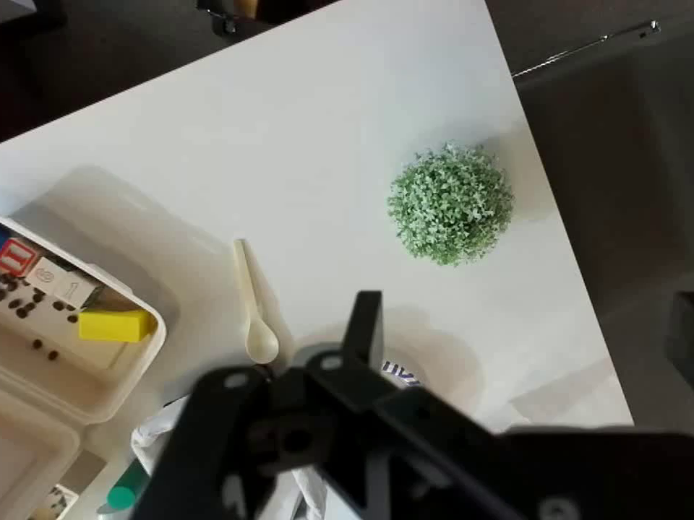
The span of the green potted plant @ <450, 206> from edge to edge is 4.6 inches.
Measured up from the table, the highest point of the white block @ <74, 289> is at 1.4 inches.
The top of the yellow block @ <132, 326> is 1.5 inches above the table.
